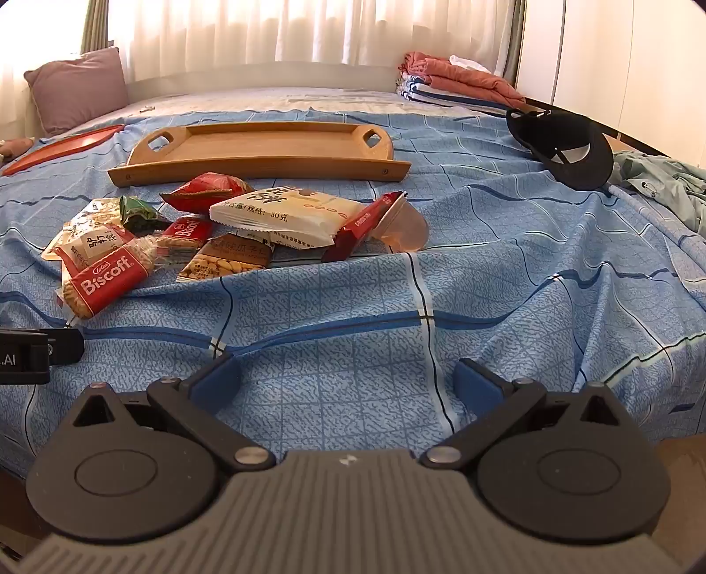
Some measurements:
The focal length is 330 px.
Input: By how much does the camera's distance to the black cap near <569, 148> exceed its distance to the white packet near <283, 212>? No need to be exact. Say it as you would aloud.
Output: Forty centimetres.
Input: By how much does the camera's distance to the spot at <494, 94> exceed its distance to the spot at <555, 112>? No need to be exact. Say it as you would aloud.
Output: Sixty-six centimetres.
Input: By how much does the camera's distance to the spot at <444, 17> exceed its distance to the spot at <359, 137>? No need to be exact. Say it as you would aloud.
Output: Seventy-nine centimetres.
